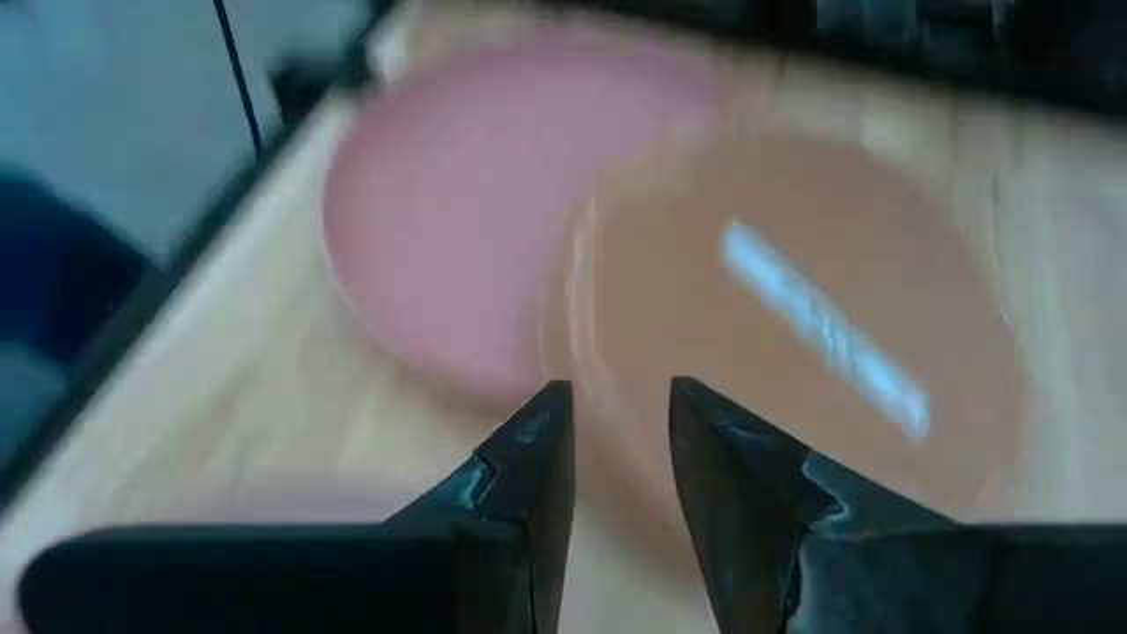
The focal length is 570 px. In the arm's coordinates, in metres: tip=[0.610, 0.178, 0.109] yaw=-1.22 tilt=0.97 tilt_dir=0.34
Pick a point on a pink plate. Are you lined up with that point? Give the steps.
Pink plate: at (479, 148)
Where the gripper would land if it went straight down: (588, 538)
Offset right in the picture ≈ -0.049 m
Offset up in the picture ≈ 0.177 m
Picture right, in the arm's axes = (cos(yaw), sin(yaw)) = (cos(-1.22), sin(-1.22)) = (0.344, -0.939)
Picture up, in the arm's axes = (-sin(yaw), cos(yaw)) = (0.939, 0.344)
Move = offset right × picture right + offset up × picture up = -0.049 × (0.344, -0.939) + 0.177 × (0.939, 0.344) = (0.149, 0.107) m
Target = tip + move = (0.610, 0.178) + (0.149, 0.107) = (0.759, 0.285) m
Distance to move = √(0.149² + 0.107²) = 0.183 m
Lined up (within 0.02 m)? 0.183 ≥ 0.02, so no
